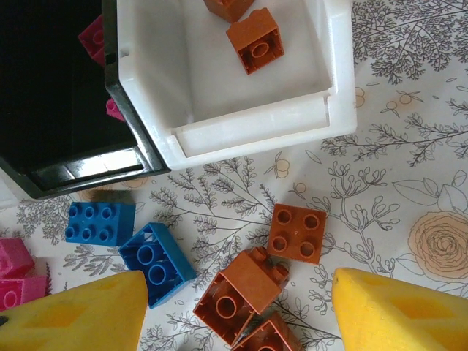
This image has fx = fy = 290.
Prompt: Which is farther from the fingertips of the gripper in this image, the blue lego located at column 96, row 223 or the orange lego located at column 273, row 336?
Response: The blue lego.

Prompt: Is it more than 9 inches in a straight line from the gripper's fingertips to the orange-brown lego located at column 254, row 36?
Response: No.

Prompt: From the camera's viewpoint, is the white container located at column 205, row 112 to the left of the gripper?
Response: Yes.

